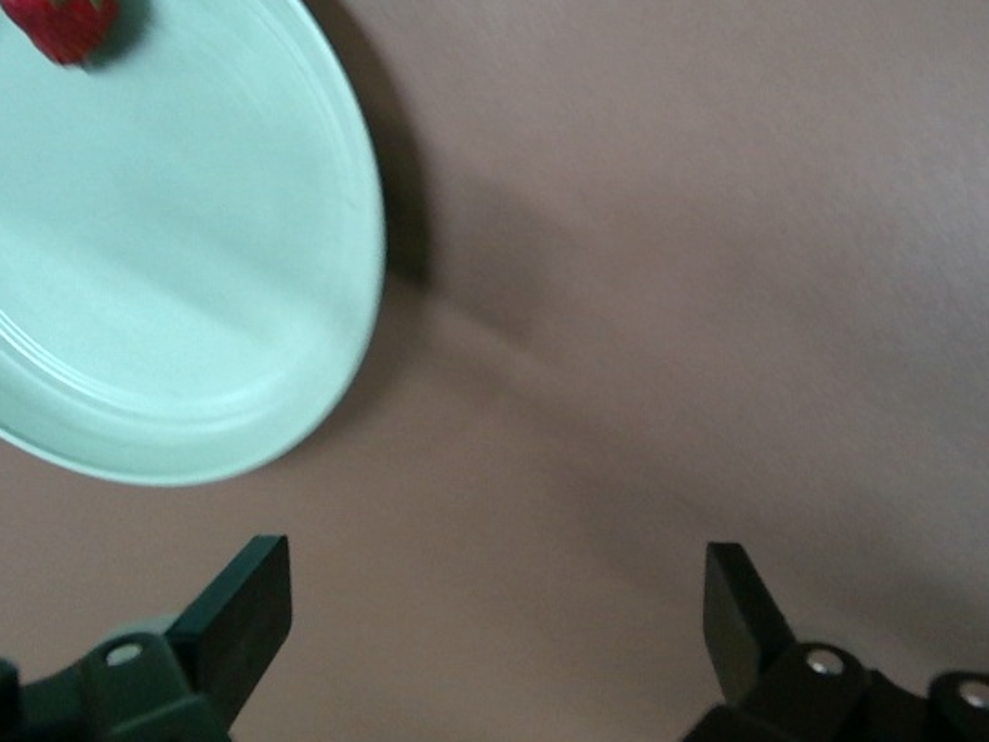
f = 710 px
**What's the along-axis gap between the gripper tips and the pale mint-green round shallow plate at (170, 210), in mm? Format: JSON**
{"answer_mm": 82}

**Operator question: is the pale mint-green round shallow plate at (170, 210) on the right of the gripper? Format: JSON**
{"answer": false}

